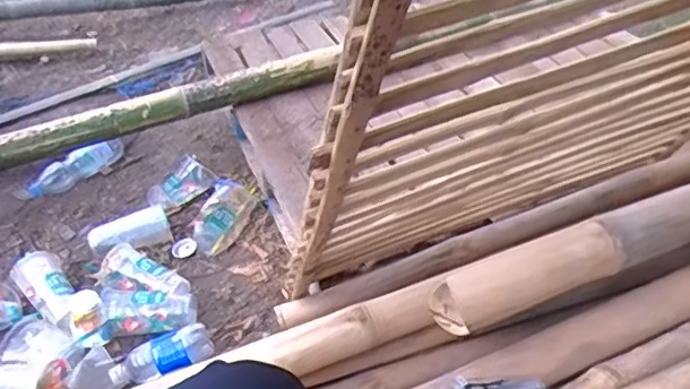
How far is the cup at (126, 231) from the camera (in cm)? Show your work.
Endpoints: (89, 246), (168, 220)
Actual size ≈ 16.2 cm
Size in the image = √((168 - 89)² + (246 - 220)²) = 83 px
Focal length ≈ 650 px
Distance = focal length × actual size / size in the image = 650 × 16.2 / 83 = 126.9 cm
